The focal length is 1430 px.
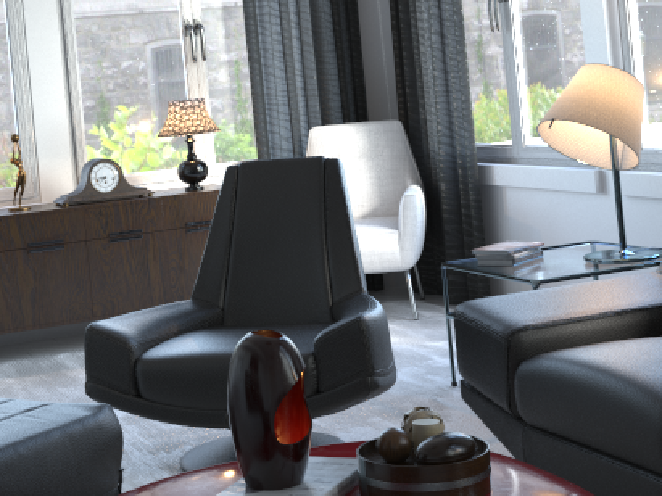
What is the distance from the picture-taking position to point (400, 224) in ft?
19.9

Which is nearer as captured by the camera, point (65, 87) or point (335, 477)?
point (335, 477)

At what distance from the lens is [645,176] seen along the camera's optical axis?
17.0ft

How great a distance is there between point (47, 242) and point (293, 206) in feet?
5.98

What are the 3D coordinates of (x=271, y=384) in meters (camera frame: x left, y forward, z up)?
(0.11, 2.60, -0.24)

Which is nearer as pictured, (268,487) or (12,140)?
(268,487)

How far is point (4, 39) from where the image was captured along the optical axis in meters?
6.22

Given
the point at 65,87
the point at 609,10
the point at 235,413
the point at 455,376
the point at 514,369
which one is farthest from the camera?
the point at 65,87

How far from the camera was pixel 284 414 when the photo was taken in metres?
2.75

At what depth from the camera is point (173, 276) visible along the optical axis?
20.0 feet

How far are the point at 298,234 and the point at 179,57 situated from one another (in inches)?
95.9

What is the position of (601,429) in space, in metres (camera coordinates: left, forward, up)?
(-0.59, 3.27, -0.39)

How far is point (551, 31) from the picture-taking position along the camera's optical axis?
5747 millimetres

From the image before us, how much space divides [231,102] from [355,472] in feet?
13.5

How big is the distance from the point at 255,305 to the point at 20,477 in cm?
142

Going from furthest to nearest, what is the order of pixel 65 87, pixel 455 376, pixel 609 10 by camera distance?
pixel 65 87, pixel 609 10, pixel 455 376

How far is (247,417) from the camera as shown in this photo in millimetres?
2617

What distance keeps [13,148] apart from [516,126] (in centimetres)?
211

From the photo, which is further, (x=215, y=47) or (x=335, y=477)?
(x=215, y=47)

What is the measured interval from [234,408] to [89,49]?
4031mm

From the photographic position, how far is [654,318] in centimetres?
378

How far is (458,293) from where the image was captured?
636 cm

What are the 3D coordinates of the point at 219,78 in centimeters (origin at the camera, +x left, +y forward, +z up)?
(52, 664, 79)
